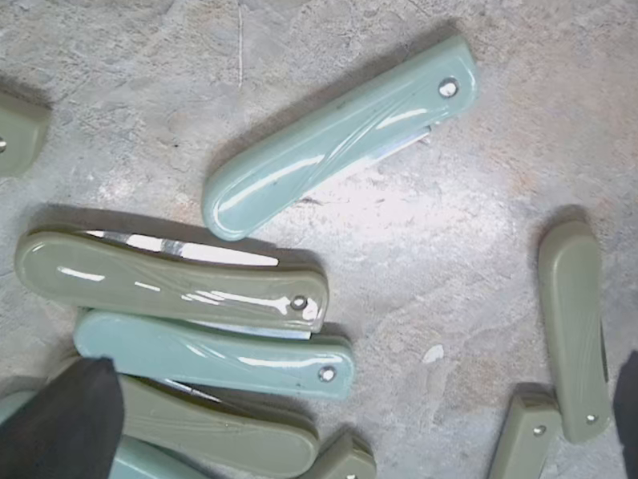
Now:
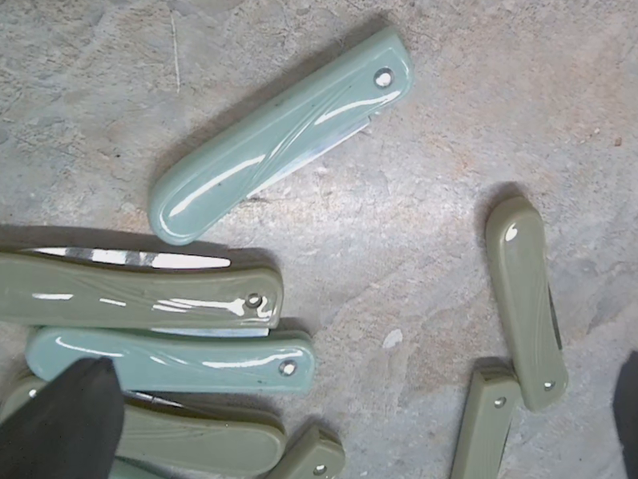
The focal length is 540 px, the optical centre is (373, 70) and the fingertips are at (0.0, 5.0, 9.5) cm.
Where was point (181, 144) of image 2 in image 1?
[238, 138]
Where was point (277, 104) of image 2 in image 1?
[338, 106]
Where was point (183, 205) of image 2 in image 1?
[236, 200]
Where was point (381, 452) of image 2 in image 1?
[413, 468]
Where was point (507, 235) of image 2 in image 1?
[561, 260]
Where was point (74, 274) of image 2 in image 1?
[127, 260]
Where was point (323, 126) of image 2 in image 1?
[383, 132]
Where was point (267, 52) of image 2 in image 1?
[331, 52]
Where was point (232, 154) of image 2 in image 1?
[290, 153]
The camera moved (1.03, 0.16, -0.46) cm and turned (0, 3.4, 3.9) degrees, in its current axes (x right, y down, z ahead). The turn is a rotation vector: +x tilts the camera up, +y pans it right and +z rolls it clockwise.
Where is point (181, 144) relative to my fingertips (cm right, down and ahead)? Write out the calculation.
In image 1: (238, 138)
Lens distortion: small
Corrected for the turn = (238, 138) rotated by (0, -3.4, -3.9) degrees = (208, 149)
Disparity in x = 208 - 181 = 27 px
Pixels from centre = 208 - 373 = -165 px
Depth = (focal length * move right - pixels from centre * move ahead) / disparity = (540 * 1.03 - (-165) * (-0.46)) / 27 = (556.2 - 75.9) / 27 = 480.3 / 27 = 17.8 cm
Right of the camera = (x - centre x) * depth / focal length = (181 - 373) * 17.8 / 540 = -6.3 cm
Down from the camera = (y - centre y) * depth / focal length = (144 - 70) * 17.8 / 540 = 2.4 cm
From the fingertips = (right, down, depth) - fingertips = (-6.3, 2.4, 17.8) - (0.0, 5.0, 9.5) = (-6.3, -2.6, 8.3) cm
Is that point where the fingertips would close? no
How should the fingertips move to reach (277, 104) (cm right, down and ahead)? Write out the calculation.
In image 1: (338, 106)
Lens distortion: small
Corrected for the turn = (338, 106) rotated by (0, -3.4, -3.9) degrees = (308, 110)
Disparity in x = 308 - 277 = 31 px
Pixels from centre = 308 - 373 = -65 px
Depth = (focal length * move right - pixels from centre * move ahead) / disparity = (540 * 1.03 - (-65) * (-0.46)) / 31 = (556.2 - 29.9) / 31 = 526.3 / 31 = 17.0 cm
Right of the camera = (x - centre x) * depth / focal length = (277 - 373) * 17.0 / 540 = -3.0 cm
Down from the camera = (y - centre y) * depth / focal length = (104 - 70) * 17.0 / 540 = 1.1 cm
From the fingertips = (right, down, depth) - fingertips = (-3.0, 1.1, 17.0) - (0.0, 5.0, 9.5) = (-3.0, -3.9, 7.5) cm
Is that point where the fingertips would close? no
